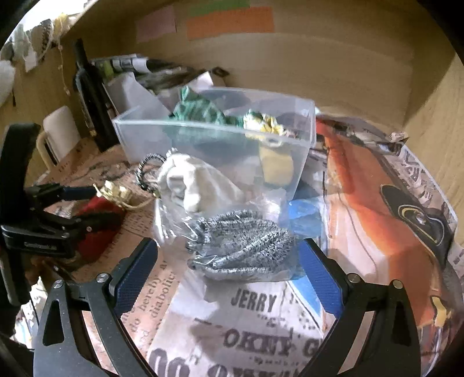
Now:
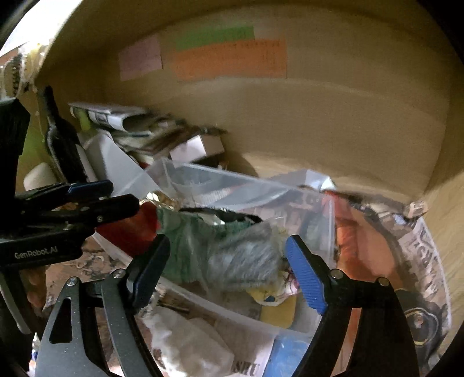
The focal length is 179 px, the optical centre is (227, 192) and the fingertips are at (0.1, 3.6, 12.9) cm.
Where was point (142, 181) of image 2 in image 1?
[157, 110]
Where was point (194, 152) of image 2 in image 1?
[203, 84]
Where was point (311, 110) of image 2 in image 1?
[295, 55]
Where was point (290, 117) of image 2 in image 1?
[278, 60]
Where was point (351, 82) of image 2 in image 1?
[325, 34]
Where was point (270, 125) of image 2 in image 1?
[263, 66]
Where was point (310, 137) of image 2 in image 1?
[295, 74]
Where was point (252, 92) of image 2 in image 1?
[248, 45]
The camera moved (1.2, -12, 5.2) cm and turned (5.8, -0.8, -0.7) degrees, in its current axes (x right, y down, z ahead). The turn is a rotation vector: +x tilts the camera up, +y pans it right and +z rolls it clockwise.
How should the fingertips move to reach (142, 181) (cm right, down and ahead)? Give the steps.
Match in image 1: (157, 110)
Lens distortion: too large to triangulate
Estimated depth ≈ 23.6 cm
Right of the camera ≈ -12.2 cm
Down from the camera ≈ -1.6 cm
Offset = (right, down, depth) - fingertips = (-12.2, -1.6, 23.6) - (0.1, 3.6, 12.9) = (-12.3, -5.2, 10.7) cm
Between the fingers? no
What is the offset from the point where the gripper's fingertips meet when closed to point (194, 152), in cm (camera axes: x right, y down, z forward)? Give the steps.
Match in image 1: (203, 84)
Lens distortion: too large to triangulate
Estimated depth ≈ 28.1 cm
Right of the camera ≈ -5.3 cm
Down from the camera ≈ -6.4 cm
Offset = (right, down, depth) - fingertips = (-5.3, -6.4, 28.1) - (0.1, 3.6, 12.9) = (-5.4, -10.0, 15.2) cm
Between the fingers? no
